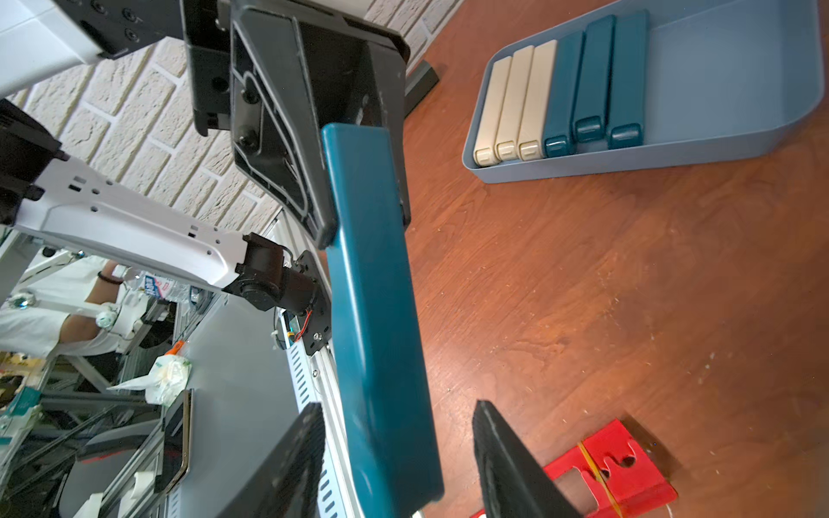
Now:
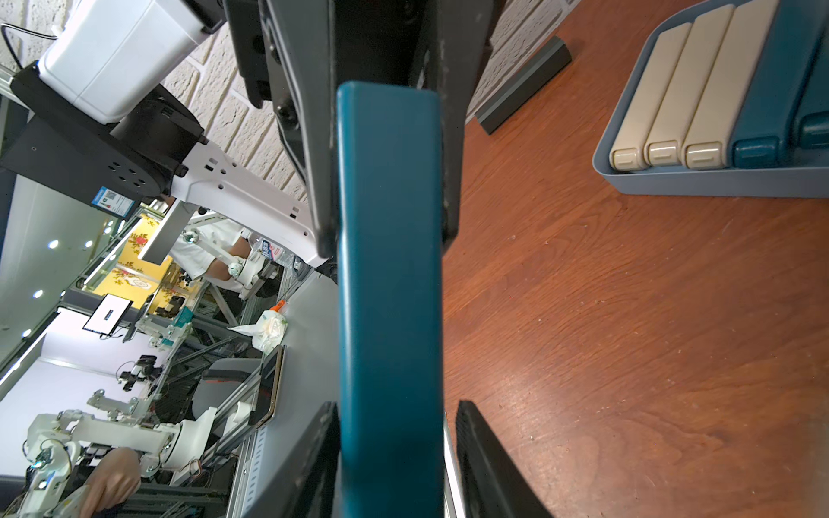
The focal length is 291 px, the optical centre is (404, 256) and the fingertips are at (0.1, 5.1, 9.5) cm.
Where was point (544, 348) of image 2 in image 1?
[448, 314]
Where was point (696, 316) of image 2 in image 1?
[540, 264]
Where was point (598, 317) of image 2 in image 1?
[482, 280]
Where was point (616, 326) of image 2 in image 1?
[495, 284]
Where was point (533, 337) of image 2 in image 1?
[439, 308]
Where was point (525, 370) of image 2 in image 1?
[437, 337]
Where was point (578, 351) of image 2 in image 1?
[472, 310]
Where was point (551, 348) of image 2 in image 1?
[453, 313]
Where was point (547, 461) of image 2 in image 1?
[462, 403]
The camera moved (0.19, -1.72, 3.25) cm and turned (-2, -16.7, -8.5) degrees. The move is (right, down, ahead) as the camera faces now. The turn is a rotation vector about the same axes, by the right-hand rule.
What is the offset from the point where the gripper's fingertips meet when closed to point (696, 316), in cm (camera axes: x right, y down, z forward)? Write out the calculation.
Same point in image 1: (540, 264)
Lens distortion: small
With the camera's turn undone = (540, 264) rotated by (2, 16.7, 8.5) degrees = (660, 286)
Shift in x = 660 - 696 = -36 px
Pixels from centre = 660 - 404 = 256 px
Depth = (focal length * move right - pixels from centre * move ahead) / shift = (291 * 0.19 - 256 * 3.25) / (-36) = (55.29 - 832) / (-36) = -776.71 / (-36) = 21.6 cm
Right of the camera ≈ 21.8 cm
Down from the camera ≈ 4.2 cm
From the fingertips = (right, down, depth) - fingertips = (21.8, 4.2, 21.6) - (0.1, 5.1, 9.5) = (21.7, -0.9, 12.1) cm
Between the fingers? no
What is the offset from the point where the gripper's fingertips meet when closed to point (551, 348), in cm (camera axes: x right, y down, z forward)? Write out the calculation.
Same point in image 1: (453, 313)
Lens distortion: small, but non-square pixels can throw off triangulation
Estimated depth ≈ 28.7 cm
Right of the camera ≈ 14.5 cm
Down from the camera ≈ 8.4 cm
From the fingertips = (right, down, depth) - fingertips = (14.5, 8.4, 28.7) - (0.1, 5.1, 9.5) = (14.4, 3.3, 19.2) cm
Between the fingers? no
